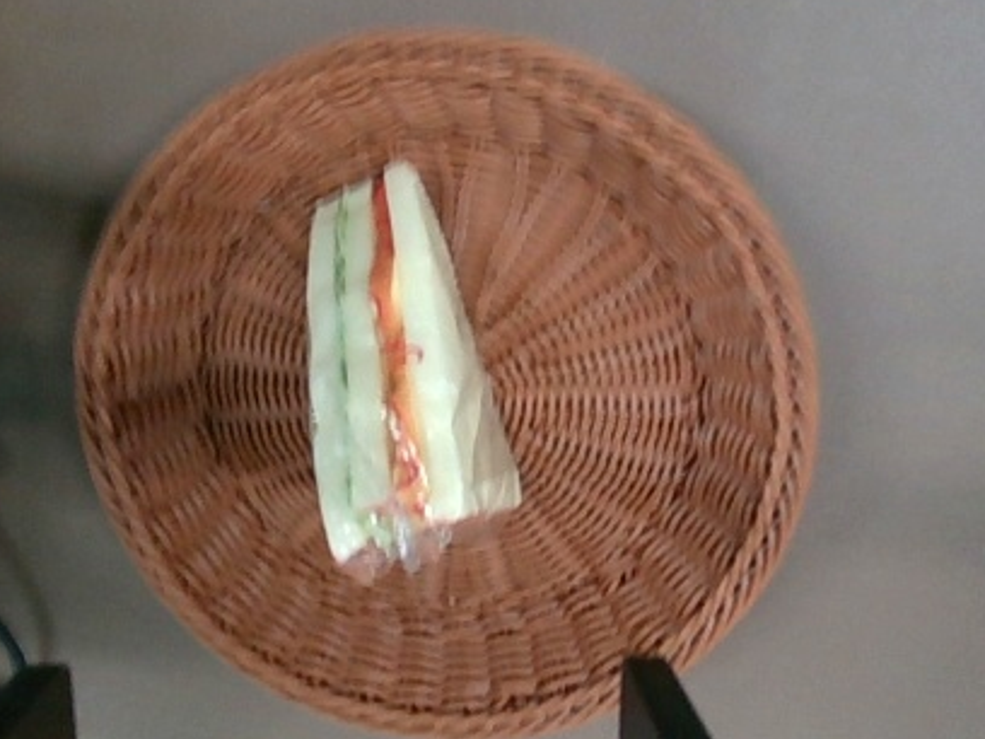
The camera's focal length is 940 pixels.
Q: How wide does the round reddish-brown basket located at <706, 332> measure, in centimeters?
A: 29.0 cm
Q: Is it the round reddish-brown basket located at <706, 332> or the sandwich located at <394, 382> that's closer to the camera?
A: The sandwich
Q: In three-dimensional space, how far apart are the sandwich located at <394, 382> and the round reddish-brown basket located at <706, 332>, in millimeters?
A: 139 mm
